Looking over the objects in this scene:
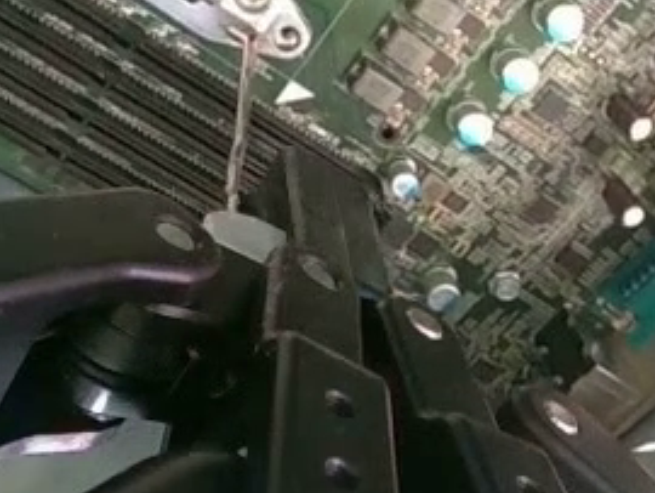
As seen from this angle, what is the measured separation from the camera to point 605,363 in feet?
0.792

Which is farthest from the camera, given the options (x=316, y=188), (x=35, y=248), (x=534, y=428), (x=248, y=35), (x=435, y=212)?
(x=435, y=212)

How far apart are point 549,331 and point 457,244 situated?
0.037 metres

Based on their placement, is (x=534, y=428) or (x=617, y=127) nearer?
(x=534, y=428)

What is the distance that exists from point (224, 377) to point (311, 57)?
0.120 m

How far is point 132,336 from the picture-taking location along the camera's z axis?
106 mm

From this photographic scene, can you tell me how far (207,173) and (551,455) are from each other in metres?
0.131

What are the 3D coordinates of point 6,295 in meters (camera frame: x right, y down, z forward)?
(-0.030, 0.005, 0.088)

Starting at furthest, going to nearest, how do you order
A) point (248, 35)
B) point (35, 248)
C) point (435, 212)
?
1. point (435, 212)
2. point (248, 35)
3. point (35, 248)

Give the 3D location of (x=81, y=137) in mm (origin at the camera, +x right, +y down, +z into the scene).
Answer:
(-57, -25, 218)

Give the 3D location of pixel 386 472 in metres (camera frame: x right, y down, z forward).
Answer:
(0.005, 0.020, 0.087)

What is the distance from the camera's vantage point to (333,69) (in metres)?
0.217

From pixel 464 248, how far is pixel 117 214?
0.146 metres

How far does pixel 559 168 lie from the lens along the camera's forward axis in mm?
235

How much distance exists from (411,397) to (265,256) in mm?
31

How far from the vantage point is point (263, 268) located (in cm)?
12.4

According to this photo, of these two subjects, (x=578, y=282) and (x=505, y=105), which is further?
(x=578, y=282)

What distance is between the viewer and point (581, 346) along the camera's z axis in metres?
0.241

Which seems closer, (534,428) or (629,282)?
(534,428)

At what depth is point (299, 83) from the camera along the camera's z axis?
218mm

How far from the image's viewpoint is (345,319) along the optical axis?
0.116 m

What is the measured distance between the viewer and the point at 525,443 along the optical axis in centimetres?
10.3

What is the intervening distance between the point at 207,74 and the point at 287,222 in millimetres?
86
